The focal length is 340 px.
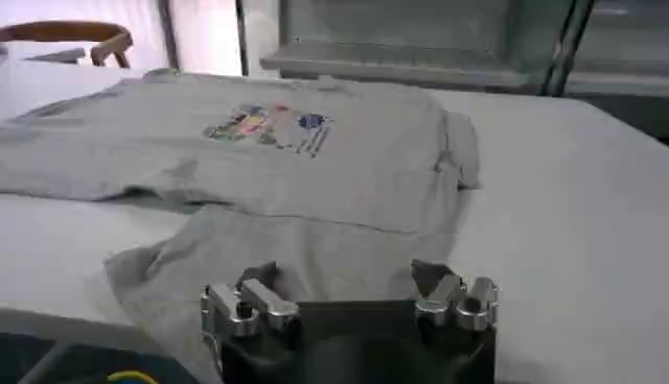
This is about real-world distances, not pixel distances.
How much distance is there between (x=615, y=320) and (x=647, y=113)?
1730 millimetres

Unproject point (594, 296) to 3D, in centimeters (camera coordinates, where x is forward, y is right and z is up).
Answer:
(22.3, 17.1, -6.6)

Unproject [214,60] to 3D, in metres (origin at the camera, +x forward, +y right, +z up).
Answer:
(1.810, -0.653, 0.731)

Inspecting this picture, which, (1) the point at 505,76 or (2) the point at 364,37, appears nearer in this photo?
(1) the point at 505,76

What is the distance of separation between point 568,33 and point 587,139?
0.719m

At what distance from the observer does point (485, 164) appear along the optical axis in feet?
1.222

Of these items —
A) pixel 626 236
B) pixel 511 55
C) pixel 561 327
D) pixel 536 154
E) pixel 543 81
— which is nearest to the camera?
pixel 561 327

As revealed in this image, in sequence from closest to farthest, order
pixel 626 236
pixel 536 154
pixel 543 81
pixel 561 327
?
pixel 561 327 → pixel 626 236 → pixel 536 154 → pixel 543 81

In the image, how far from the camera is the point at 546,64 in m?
1.021

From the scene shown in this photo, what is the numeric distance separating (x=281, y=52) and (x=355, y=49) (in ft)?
0.990

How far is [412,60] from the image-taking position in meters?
1.208

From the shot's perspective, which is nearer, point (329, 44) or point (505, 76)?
point (505, 76)

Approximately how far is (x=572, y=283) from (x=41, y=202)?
42.7cm

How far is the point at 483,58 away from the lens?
1.266m

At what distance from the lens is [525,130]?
45.2 cm

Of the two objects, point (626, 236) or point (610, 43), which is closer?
point (626, 236)

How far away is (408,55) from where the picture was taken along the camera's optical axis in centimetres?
125.4

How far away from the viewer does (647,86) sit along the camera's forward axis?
3.524 ft

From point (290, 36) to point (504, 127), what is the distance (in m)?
1.246

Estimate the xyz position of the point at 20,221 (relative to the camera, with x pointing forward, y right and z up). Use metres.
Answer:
(0.272, -0.256, -0.020)

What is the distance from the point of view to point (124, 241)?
0.257 metres

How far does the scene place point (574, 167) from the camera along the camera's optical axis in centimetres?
37.1

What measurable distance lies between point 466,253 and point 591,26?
1561mm
